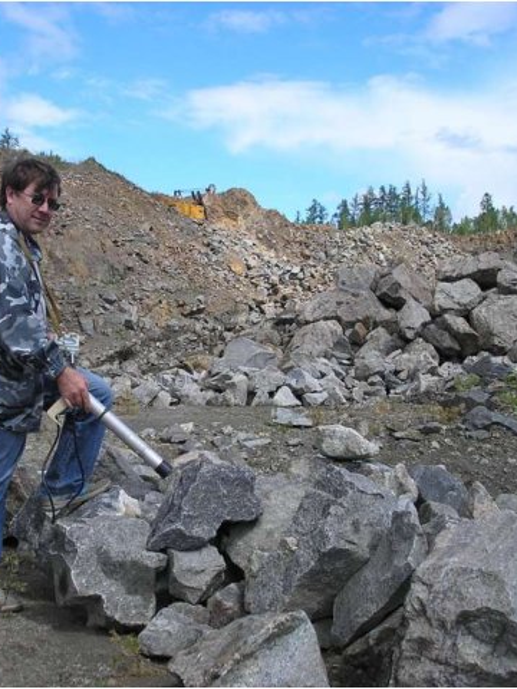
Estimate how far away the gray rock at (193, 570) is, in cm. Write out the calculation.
Edge pixels: (197, 549), (196, 603)
Real size: about 22.3 cm
Size in the image = sqrt((197 - 196)^2 + (603 - 549)^2) = 54 px
Focal length: about 820 px
Depth = focal length * real size / size in the image = 820 * 22.3 / 54 = 338.6 cm
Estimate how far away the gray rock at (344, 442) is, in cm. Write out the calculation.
Edge pixels: (318, 446), (378, 446)
Real size: about 39.9 cm
Size in the image = 378 - 318 = 60 px
Depth = focal length * real size / size in the image = 820 * 39.9 / 60 = 545.3 cm
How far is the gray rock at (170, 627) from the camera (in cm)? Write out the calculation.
Edge pixels: (139, 651), (206, 609)
Real size: about 29.8 cm
Size in the image = sqrt((206 - 139)^2 + (651 - 609)^2) = 79 px
Depth = focal length * real size / size in the image = 820 * 29.8 / 79 = 309.3 cm
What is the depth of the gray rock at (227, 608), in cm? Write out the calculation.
Edge pixels: (225, 586), (225, 625)
Real size: about 15.8 cm
Size in the image = 625 - 586 = 39 px
Depth = focal length * real size / size in the image = 820 * 15.8 / 39 = 332.2 cm
